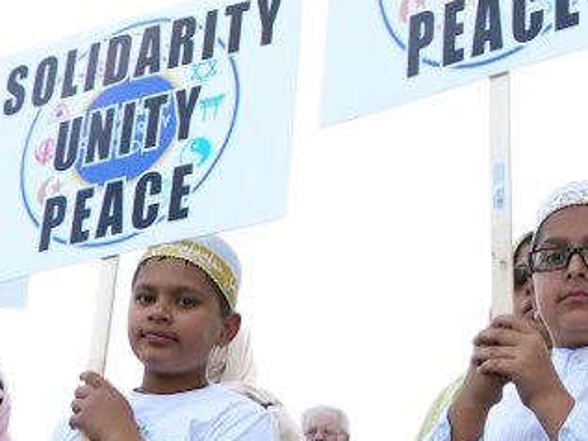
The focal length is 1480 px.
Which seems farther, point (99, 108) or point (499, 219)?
point (99, 108)

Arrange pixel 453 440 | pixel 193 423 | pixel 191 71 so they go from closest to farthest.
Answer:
pixel 453 440
pixel 193 423
pixel 191 71

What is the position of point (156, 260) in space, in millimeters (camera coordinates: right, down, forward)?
(-384, 111, 4222)

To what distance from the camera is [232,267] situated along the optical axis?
171 inches

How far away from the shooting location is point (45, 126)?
4973mm

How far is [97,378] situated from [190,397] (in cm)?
27

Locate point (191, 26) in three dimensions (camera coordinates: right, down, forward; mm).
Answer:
(-325, -622, 4763)

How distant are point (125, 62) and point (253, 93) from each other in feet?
1.83

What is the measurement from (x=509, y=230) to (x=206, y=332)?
1.03 m

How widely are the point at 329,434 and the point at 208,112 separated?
404cm

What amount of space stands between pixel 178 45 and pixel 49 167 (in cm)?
58

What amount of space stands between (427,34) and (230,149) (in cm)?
82

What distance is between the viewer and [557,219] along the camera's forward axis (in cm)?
343

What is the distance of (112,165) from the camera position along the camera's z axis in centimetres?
465

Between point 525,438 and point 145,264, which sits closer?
point 525,438

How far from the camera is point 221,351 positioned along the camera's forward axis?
5.34 metres

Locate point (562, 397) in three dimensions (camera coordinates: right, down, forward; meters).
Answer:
(0.55, 0.37, 3.01)

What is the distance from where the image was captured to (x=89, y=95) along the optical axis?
4.90 meters

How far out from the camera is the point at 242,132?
4.48 meters

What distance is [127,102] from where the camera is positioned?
4.77 meters

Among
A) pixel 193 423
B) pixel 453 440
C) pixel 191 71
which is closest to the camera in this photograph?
pixel 453 440

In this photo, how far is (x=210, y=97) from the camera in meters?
4.61

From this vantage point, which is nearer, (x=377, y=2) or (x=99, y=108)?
(x=377, y=2)
